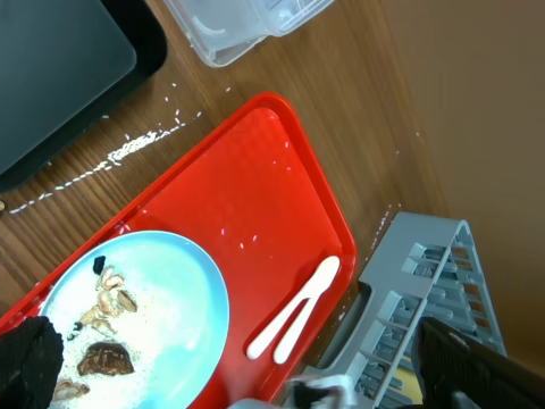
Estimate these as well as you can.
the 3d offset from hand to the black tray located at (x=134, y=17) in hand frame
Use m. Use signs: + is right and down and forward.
(-0.083, -0.078, +0.265)
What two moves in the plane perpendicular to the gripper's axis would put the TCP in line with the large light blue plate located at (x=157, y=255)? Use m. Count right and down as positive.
(-0.072, +0.118)
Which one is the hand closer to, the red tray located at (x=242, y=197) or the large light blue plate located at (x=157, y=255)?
large light blue plate
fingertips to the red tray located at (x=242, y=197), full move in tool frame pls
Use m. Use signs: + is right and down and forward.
(+0.007, +0.099, +0.300)
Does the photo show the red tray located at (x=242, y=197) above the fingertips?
yes
